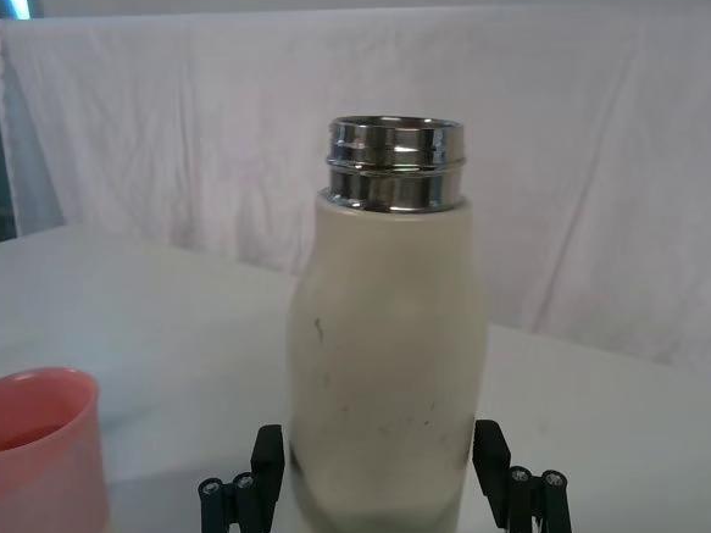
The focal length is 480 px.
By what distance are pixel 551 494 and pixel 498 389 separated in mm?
263

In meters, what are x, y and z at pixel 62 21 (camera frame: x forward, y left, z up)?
(0.759, 0.456, 0.382)

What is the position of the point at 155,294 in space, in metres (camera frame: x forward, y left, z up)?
(0.551, 0.229, -0.032)

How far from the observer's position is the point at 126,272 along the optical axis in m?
0.607

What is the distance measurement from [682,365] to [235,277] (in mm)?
504

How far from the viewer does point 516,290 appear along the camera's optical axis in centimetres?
52.7

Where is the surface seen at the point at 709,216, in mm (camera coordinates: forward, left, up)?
(431, -322, 45)

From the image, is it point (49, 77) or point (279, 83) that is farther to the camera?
point (49, 77)

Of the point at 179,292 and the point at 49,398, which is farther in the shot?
the point at 179,292

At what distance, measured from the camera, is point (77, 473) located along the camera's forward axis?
0.234 meters

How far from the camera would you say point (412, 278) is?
11.9 cm

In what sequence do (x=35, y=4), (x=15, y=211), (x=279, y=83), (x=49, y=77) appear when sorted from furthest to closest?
(x=35, y=4), (x=15, y=211), (x=49, y=77), (x=279, y=83)

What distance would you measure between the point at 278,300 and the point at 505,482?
1.359 feet

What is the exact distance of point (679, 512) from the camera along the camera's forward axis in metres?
0.278

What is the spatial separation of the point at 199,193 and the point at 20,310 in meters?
0.294

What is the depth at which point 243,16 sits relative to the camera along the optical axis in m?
0.611

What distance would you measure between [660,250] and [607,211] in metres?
0.061

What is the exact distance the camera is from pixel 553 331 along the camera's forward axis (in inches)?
20.50

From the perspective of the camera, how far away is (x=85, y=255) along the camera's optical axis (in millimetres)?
661

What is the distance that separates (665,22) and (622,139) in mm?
97

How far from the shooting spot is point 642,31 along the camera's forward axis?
41.6 cm

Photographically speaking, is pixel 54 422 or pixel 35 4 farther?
pixel 35 4

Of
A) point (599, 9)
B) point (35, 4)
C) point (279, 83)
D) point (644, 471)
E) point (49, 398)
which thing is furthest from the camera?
point (35, 4)
